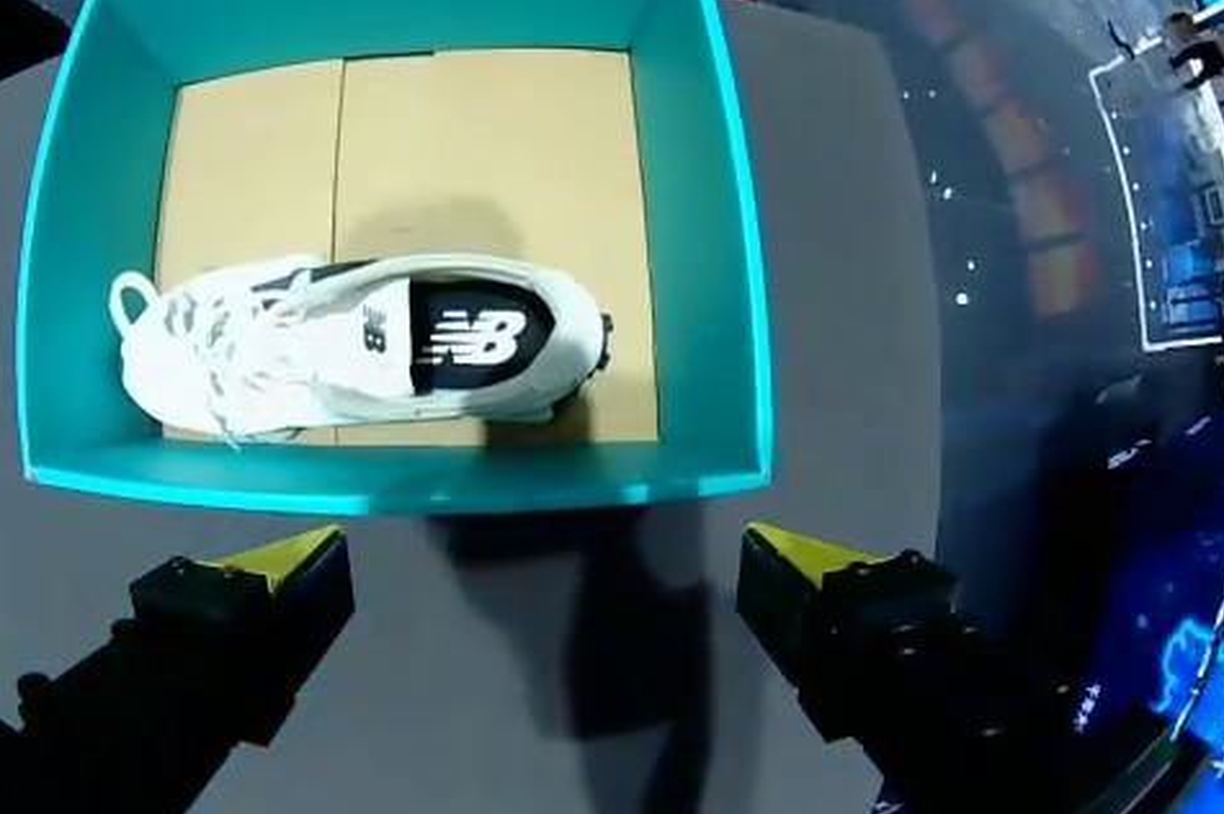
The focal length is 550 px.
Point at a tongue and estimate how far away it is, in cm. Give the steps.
Position in the image: (369, 341)
Endpoints: (368, 295), (372, 396)
Apparent size = sqrt((372 - 368)^2 + (396 - 295)^2) = 101 px
Actual size ≈ 4.6 cm
Depth = focal length * actual size / apparent size = 550 * 4.6 / 101 = 25.0 cm
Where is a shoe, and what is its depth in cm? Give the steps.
Position in the image: (284, 346)
Endpoints: (356, 264), (368, 421)
Apparent size = sqrt((368 - 356)^2 + (421 - 264)^2) = 157 px
Actual size ≈ 7.1 cm
Depth = focal length * actual size / apparent size = 550 * 7.1 / 157 = 24.9 cm
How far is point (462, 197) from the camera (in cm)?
35.0
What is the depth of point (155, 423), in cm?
31.4
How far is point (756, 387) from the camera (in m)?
0.221
